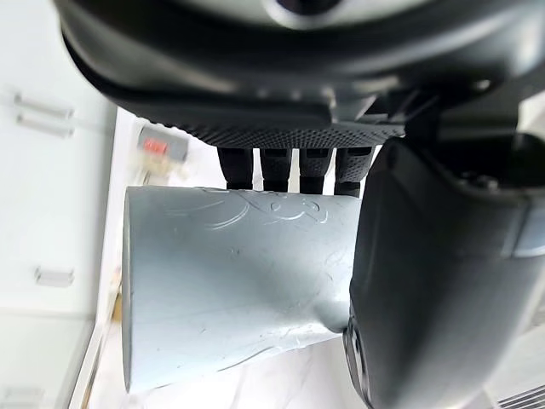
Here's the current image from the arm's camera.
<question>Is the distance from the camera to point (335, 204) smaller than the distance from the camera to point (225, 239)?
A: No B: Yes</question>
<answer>A</answer>
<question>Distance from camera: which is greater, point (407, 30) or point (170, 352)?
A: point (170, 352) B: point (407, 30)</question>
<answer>A</answer>
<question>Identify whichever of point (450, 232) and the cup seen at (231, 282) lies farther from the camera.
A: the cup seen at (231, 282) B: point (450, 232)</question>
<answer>A</answer>
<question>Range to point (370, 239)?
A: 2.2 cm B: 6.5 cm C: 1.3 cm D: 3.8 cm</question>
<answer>B</answer>
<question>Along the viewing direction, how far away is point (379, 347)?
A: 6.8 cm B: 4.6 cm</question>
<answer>A</answer>
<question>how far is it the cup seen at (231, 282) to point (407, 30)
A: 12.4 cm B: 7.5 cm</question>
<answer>B</answer>
